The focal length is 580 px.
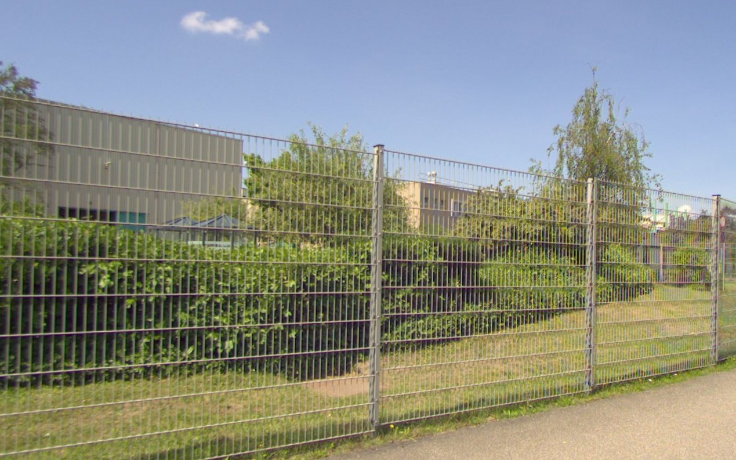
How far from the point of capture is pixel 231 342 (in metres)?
5.78

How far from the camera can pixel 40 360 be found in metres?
5.09

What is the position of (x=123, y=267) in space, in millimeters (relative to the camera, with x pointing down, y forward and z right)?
(346, 5654, -2291)

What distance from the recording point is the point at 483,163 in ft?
16.1

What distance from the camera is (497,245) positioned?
12.5m

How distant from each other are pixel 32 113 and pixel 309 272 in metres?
40.3

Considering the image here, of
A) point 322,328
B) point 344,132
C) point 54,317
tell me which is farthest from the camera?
point 344,132

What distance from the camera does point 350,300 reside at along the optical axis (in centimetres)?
686

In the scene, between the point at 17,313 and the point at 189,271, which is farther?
the point at 189,271

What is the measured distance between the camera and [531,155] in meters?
24.9

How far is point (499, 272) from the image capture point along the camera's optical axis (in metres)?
9.36

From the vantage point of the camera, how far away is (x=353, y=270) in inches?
282

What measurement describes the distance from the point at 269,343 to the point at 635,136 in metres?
21.0

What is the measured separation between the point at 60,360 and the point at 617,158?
20552mm

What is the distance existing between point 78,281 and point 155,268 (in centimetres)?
65

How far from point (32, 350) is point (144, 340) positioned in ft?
2.85

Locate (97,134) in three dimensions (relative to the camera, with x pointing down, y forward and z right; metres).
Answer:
(-6.95, 46.49, -20.57)

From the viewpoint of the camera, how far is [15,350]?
5.12 metres

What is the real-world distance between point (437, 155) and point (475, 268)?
4.22 meters

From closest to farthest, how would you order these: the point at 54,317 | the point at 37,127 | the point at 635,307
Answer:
the point at 54,317 → the point at 635,307 → the point at 37,127

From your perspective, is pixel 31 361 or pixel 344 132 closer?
pixel 31 361

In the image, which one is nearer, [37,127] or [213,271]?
[213,271]

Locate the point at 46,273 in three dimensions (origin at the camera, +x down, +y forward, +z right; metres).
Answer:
(0.36, 5.13, -2.70)
